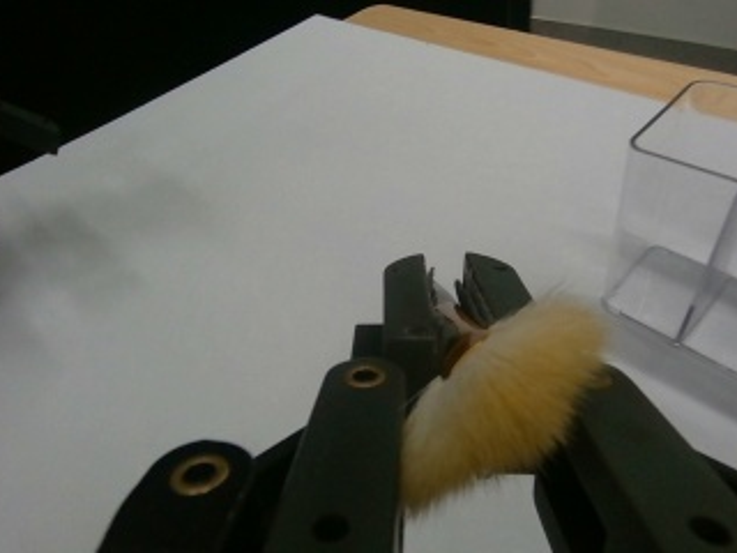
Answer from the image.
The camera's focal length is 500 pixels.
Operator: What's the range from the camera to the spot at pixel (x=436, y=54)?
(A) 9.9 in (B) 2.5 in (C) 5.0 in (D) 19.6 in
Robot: (D)
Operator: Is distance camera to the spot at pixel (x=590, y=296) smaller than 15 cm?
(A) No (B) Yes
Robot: (A)
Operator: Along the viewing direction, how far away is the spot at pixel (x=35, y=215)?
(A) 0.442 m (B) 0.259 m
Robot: (A)
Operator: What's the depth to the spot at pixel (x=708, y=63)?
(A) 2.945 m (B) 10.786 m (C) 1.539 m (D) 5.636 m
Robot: (C)
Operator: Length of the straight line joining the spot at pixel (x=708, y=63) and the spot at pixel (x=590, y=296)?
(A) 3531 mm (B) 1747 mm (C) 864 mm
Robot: (B)
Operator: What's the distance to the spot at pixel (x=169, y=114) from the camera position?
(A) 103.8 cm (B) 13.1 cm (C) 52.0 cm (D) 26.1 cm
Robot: (C)
